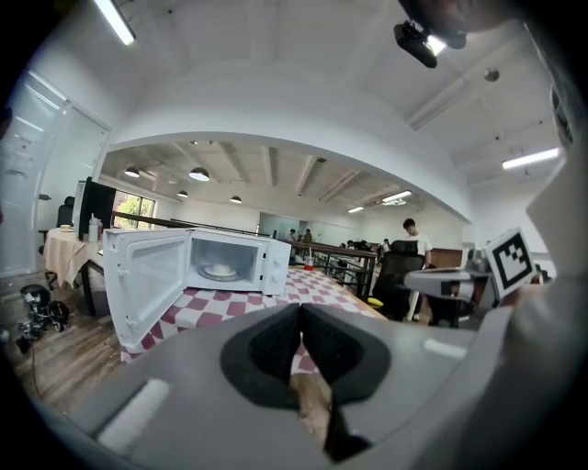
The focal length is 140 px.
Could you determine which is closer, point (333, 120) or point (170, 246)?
point (170, 246)

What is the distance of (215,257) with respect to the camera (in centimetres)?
66.0

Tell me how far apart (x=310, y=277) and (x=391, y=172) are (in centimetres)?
196.0

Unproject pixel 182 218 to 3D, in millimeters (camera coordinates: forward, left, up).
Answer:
(4618, 4536, 633)

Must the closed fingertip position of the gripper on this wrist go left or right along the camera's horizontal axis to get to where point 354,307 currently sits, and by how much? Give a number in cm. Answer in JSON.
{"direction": "right", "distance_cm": 28.0}

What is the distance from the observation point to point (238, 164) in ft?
14.635

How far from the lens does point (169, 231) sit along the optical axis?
13.03 inches

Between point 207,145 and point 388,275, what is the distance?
521.7cm

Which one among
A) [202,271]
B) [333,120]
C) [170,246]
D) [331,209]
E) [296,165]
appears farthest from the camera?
[331,209]

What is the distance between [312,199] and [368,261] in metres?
4.212

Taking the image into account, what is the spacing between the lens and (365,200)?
5.065m

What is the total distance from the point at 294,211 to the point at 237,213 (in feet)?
7.218

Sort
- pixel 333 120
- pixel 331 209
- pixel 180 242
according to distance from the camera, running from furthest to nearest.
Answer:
pixel 331 209, pixel 333 120, pixel 180 242

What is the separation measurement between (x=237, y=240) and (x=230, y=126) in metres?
1.729

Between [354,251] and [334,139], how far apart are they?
4.884 ft

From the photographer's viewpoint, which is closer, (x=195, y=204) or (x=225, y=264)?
(x=225, y=264)

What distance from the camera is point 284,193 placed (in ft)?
17.415

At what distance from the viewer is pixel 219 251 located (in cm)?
66.0

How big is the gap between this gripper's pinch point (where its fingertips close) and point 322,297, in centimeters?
67.3

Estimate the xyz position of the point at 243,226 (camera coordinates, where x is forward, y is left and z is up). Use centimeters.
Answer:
(505.9, 197.0, 32.1)

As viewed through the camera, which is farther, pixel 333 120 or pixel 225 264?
pixel 333 120

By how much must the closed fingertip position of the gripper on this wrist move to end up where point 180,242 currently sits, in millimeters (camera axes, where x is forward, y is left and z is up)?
(310, 429, 24)

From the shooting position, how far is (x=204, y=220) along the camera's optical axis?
4.780 metres

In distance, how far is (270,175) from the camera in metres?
4.885

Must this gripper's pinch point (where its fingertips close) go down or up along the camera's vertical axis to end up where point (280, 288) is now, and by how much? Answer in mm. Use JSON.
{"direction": "down", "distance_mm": 209}

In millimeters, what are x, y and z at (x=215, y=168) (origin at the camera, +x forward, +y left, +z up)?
(4539, 3054, 2526)

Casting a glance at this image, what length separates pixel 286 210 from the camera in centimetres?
532.8
